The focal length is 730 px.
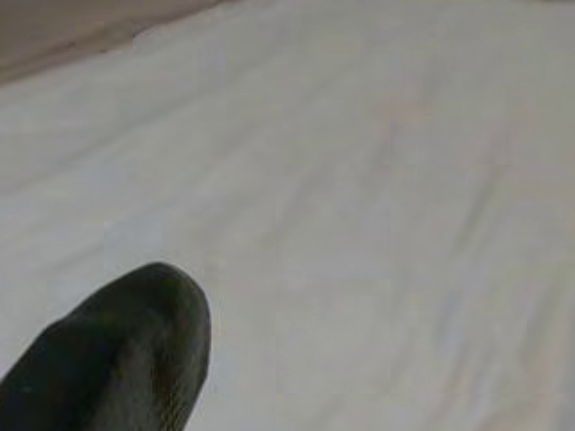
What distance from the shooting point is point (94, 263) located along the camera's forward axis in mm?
410

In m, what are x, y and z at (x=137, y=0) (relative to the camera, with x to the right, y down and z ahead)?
(-0.153, -0.223, 0.798)

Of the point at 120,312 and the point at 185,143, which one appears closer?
the point at 120,312

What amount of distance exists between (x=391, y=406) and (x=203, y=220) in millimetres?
182

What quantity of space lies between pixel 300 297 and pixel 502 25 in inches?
20.74

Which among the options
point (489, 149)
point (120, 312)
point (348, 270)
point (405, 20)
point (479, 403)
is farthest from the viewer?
point (405, 20)

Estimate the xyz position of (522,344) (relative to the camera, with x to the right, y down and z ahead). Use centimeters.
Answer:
(11.6, 6.4, 34.6)

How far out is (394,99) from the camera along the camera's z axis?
61.2 cm

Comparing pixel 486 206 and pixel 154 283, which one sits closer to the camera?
pixel 154 283

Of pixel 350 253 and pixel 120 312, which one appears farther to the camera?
pixel 350 253

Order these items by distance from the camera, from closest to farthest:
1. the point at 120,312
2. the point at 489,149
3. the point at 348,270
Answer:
the point at 120,312
the point at 348,270
the point at 489,149

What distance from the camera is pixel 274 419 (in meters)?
0.310

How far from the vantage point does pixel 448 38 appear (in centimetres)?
75.6

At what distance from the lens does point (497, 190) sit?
1.576 ft

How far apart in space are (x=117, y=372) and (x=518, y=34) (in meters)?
0.768

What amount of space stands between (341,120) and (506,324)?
10.05 inches

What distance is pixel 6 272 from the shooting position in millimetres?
401

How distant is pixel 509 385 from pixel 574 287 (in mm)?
95

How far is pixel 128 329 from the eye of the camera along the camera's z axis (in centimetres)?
7.9

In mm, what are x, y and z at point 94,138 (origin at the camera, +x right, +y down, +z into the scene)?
(-133, -53, 539)

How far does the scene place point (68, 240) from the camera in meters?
0.428

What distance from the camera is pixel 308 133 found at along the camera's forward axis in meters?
0.551
